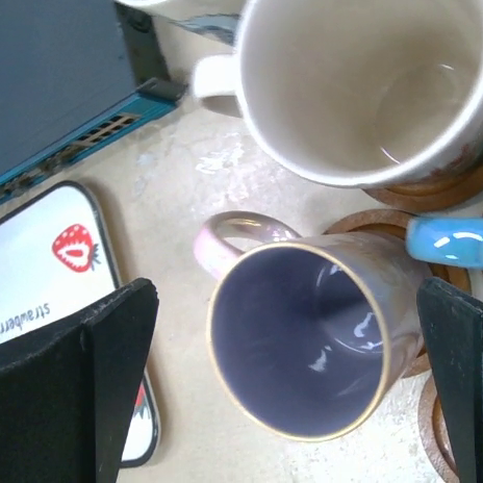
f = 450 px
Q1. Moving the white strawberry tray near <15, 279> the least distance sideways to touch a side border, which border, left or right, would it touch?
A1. left

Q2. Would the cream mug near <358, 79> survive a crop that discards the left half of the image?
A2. yes

